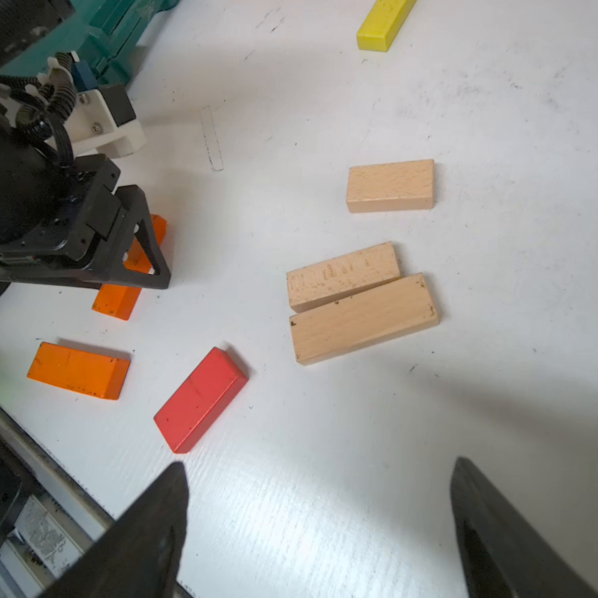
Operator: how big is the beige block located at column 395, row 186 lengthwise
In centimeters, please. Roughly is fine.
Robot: 6 cm
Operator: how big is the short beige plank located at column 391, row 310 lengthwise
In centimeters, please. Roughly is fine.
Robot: 9 cm
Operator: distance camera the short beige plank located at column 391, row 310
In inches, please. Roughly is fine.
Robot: 8 in
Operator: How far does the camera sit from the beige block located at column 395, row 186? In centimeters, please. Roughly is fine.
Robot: 24 cm
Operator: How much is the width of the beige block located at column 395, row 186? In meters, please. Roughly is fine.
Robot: 0.03 m
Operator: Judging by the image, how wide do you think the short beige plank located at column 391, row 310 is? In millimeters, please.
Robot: 31 mm
